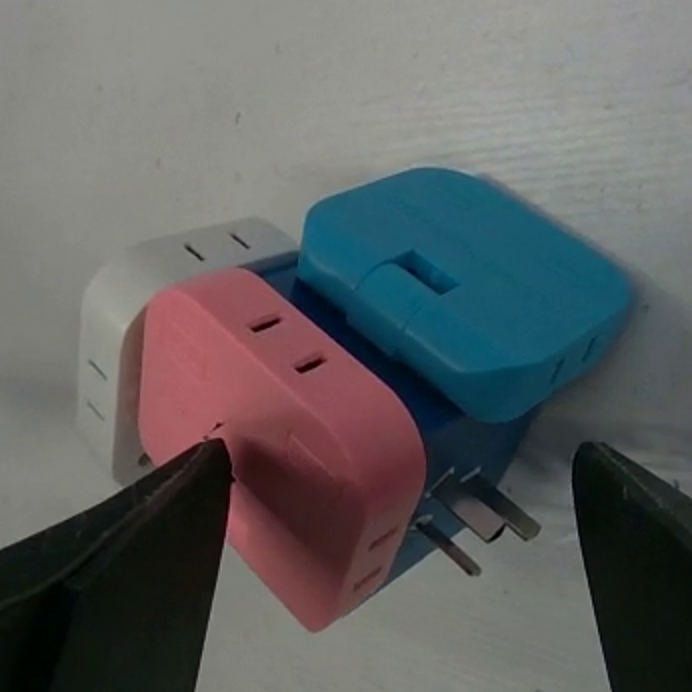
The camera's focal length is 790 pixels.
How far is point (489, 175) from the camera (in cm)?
20.2
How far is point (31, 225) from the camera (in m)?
0.34
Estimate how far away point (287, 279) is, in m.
0.17
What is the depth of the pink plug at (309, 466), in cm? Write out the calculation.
True span ≈ 6.7 cm
Edges: (155, 296), (393, 558)
Span in the image = √((393 − 155)² + (558 − 296)²) = 354 px
Distance from the camera = focal length × true span ÷ span in the image = 790 × 6.7 ÷ 354 = 15.0 cm
